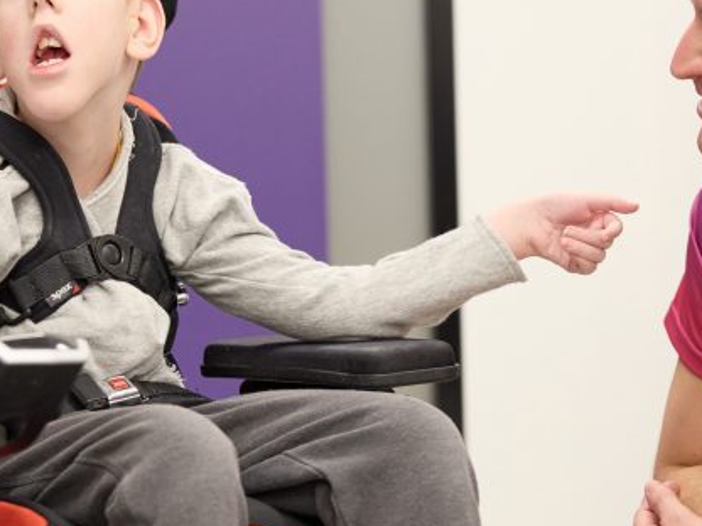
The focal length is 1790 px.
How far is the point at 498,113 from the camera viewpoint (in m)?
3.51

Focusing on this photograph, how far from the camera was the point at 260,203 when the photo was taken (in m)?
3.37

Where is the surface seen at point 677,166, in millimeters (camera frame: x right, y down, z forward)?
(648, -193, 3575)

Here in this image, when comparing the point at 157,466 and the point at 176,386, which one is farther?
the point at 176,386

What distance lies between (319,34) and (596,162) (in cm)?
62

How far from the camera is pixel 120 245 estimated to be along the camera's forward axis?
6.86 ft

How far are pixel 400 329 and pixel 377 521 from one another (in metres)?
0.39

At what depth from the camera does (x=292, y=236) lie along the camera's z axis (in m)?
3.38

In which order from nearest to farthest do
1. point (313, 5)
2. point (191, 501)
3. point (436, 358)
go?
point (191, 501)
point (436, 358)
point (313, 5)

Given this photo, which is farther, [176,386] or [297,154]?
[297,154]

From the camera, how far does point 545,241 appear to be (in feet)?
7.04

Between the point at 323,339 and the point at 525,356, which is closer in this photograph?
the point at 323,339

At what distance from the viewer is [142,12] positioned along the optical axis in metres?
2.17

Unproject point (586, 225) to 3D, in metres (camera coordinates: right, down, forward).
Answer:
(0.28, -0.05, 2.17)

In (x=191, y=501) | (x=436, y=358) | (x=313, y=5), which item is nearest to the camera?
(x=191, y=501)

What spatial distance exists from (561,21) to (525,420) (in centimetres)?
79

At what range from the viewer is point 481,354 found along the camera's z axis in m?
3.54

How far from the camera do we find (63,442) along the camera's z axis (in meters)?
1.83

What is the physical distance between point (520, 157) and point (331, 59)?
42 cm

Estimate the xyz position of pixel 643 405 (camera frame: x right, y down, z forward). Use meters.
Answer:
(0.58, 0.28, 3.60)

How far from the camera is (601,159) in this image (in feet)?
11.6

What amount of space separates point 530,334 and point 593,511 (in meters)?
0.38

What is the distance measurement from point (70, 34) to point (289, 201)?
4.51ft
